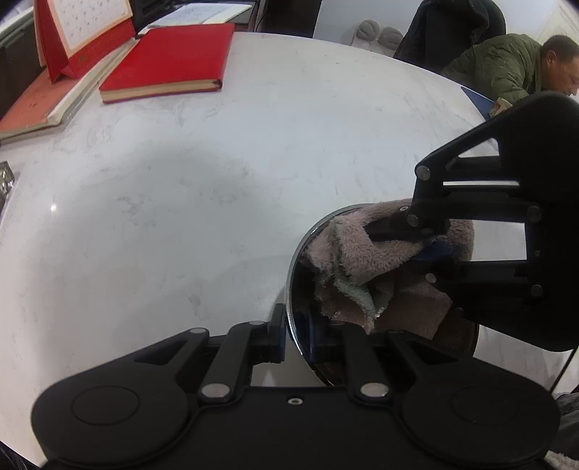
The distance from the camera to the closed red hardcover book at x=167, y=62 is 0.289m.
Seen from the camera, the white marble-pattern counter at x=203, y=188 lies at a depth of 0.232m.
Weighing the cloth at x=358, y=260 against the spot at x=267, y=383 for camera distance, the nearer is the cloth at x=358, y=260.
